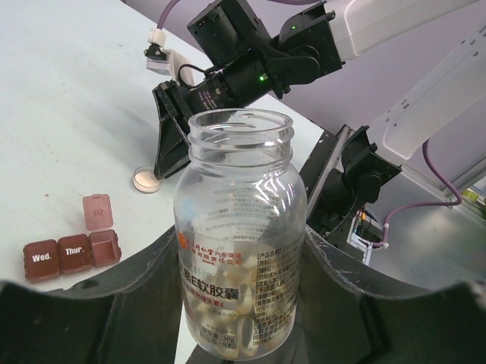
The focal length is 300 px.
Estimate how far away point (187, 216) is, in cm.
10.9
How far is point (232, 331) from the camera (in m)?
0.116
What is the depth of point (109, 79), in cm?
54.2
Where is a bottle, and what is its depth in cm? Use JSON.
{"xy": [240, 199], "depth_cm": 10.3}
